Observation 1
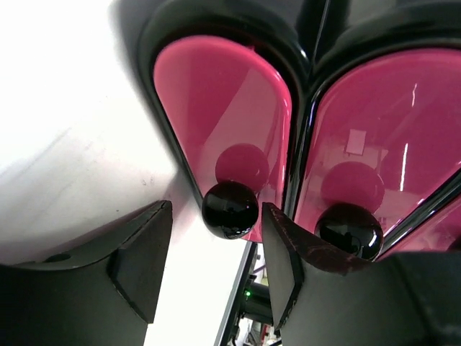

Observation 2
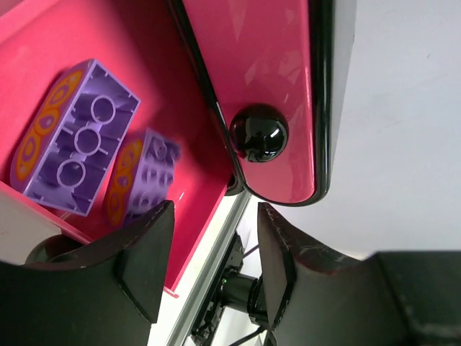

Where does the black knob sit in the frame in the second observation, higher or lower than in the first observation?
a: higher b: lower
a: higher
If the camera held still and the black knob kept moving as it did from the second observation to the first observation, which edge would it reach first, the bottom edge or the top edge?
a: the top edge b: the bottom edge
b: the bottom edge
